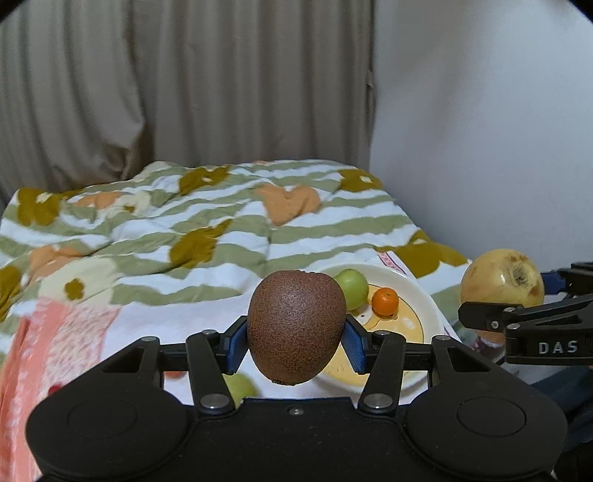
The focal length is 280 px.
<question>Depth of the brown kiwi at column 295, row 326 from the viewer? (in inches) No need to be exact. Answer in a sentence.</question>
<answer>The camera sees the brown kiwi at column 295, row 326 at a depth of 5 in.</answer>
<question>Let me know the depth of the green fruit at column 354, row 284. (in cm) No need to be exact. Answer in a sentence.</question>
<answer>The range from the camera to the green fruit at column 354, row 284 is 34 cm.</answer>
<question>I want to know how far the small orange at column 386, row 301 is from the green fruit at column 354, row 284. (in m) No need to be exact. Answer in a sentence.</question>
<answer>The vector from the small orange at column 386, row 301 to the green fruit at column 354, row 284 has a length of 0.05 m.</answer>
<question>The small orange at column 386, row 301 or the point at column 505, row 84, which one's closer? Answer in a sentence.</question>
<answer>Between the point at column 505, row 84 and the small orange at column 386, row 301, the one that comes first in depth is the small orange at column 386, row 301.</answer>
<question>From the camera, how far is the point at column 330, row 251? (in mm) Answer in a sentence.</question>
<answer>The range from the camera to the point at column 330, row 251 is 754 mm.</answer>
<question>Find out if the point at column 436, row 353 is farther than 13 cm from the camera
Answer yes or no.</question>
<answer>No.</answer>
